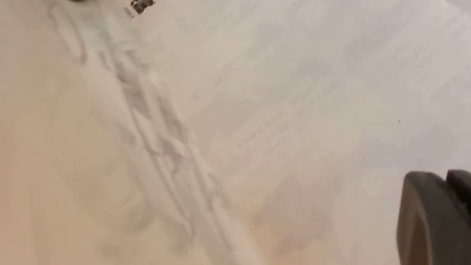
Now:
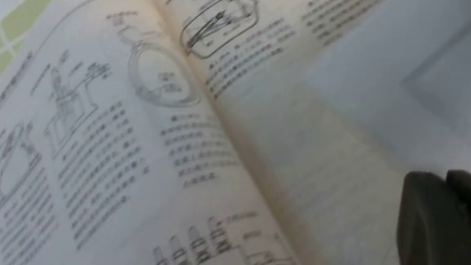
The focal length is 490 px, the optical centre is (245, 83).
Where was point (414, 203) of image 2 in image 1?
on the gripper
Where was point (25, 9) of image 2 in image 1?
out of view
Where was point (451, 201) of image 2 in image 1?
on the gripper
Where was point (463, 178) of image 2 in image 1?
on the gripper
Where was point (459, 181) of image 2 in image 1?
on the gripper
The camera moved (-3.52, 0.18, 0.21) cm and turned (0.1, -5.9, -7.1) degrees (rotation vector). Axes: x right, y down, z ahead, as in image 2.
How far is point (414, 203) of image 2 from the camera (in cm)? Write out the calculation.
Match in image 1: it moves with the camera, so can't triangulate
Depth ≈ 10.2 cm
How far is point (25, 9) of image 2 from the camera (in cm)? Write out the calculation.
Match in image 1: out of view, so can't triangulate
Depth ≈ 35.8 cm
